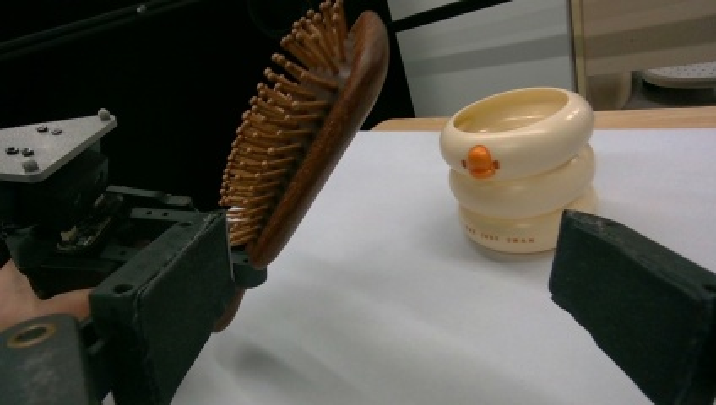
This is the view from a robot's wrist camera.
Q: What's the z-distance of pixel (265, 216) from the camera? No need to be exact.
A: around 17 centimetres
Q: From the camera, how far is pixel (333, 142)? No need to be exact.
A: around 14 centimetres
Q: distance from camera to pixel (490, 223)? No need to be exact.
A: around 26 centimetres
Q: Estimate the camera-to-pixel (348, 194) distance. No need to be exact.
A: around 46 centimetres
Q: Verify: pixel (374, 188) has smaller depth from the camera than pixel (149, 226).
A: no
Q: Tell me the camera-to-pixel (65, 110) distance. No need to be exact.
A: around 102 centimetres
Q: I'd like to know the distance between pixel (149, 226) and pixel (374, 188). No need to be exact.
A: around 27 centimetres
